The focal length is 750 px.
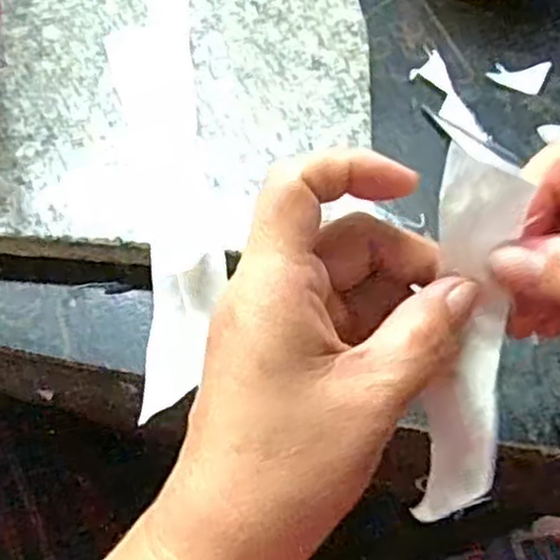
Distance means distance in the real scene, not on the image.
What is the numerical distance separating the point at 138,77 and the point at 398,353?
0.223 meters

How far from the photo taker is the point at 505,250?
9.60 inches

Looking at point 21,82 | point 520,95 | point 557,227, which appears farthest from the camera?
point 520,95

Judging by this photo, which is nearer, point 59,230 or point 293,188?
point 293,188

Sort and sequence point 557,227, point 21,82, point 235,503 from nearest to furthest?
1. point 235,503
2. point 557,227
3. point 21,82

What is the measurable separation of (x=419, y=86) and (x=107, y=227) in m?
0.187

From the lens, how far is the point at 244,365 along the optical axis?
0.704ft

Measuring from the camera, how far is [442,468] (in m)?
0.261

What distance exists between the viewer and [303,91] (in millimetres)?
382

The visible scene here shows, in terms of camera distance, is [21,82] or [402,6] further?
[402,6]

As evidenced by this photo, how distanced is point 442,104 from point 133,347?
205 mm

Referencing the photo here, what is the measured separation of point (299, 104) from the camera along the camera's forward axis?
0.378 m

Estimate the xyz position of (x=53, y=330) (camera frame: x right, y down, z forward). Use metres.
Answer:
(-0.104, 0.023, 0.334)

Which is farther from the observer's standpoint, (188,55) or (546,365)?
(188,55)

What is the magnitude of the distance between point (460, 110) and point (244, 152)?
119mm

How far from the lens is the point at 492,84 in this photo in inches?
16.30

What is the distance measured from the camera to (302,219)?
0.224 meters

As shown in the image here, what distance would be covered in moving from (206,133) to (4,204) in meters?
0.104

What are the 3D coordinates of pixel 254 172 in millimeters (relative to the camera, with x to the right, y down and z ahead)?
(-13, -51, 354)

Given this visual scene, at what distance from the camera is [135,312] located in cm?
33.9

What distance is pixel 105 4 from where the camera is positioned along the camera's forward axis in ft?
1.315

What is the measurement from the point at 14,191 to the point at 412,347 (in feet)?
0.682

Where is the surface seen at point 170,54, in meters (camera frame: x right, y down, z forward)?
(-0.058, -0.120, 0.386)
